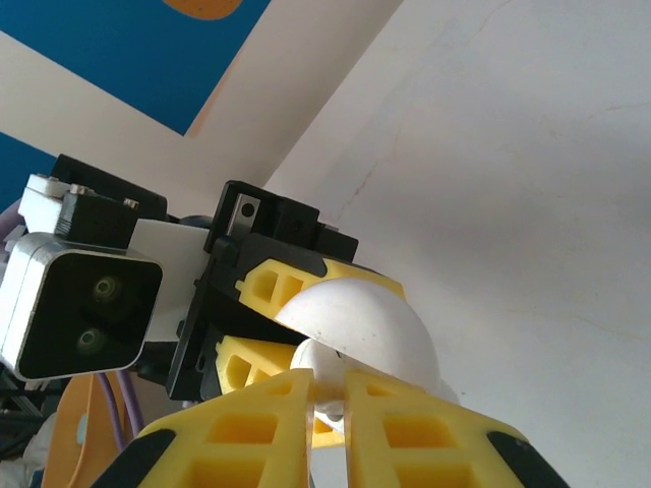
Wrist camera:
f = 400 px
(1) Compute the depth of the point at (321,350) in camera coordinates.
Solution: The distance between the lens and the point at (321,350) is 9.8 centimeters.
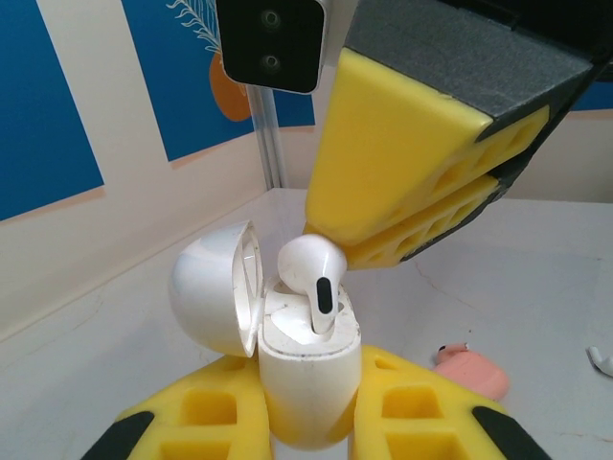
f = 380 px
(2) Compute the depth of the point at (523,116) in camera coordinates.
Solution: The distance between the lens and the point at (523,116) is 7.9 centimeters.
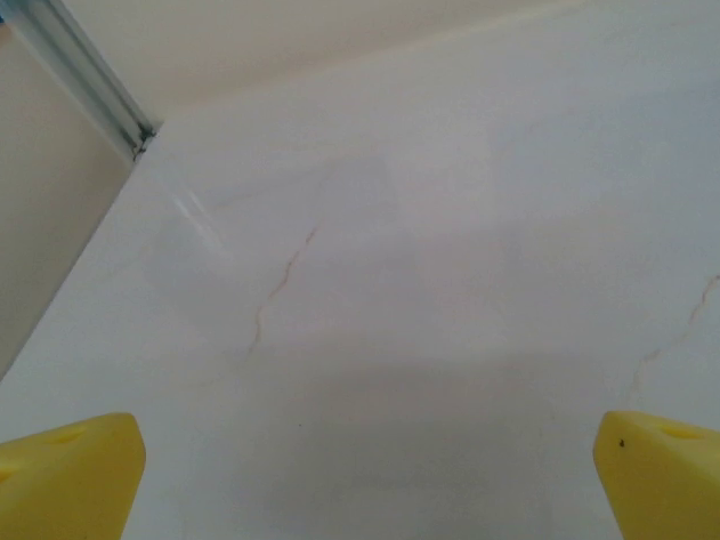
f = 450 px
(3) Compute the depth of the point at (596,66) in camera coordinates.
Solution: The distance between the lens and the point at (596,66) is 31.3 centimeters.
